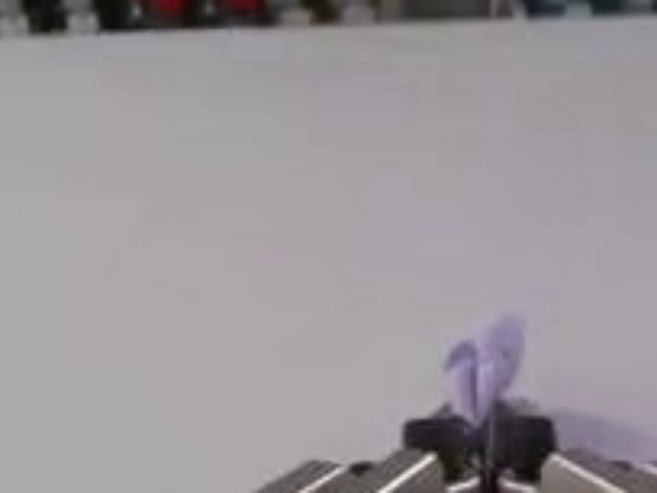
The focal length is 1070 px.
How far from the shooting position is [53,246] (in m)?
0.40

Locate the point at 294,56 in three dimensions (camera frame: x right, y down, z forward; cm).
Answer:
(-1.6, -9.8, 54.3)

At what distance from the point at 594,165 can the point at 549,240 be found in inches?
2.69

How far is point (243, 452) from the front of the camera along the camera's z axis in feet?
1.06

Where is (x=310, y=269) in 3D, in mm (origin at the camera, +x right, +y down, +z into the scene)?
(-6, 8, 399)

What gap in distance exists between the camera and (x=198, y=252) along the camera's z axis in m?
0.40

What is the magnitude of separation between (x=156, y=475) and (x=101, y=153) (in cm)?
18.1

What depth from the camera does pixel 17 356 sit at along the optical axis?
353 mm

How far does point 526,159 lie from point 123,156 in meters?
0.18

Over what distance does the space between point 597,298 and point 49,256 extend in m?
0.20

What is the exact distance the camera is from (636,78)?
1.802 feet

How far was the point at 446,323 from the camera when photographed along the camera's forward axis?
37.8 cm

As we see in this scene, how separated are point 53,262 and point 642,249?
0.744 feet

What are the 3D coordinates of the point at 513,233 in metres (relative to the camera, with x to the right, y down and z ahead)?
(0.075, -0.005, 0.426)

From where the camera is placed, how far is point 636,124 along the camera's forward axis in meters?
0.51

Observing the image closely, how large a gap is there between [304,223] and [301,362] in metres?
0.08

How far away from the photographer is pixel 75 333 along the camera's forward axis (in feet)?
1.19

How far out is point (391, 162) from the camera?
1.527ft
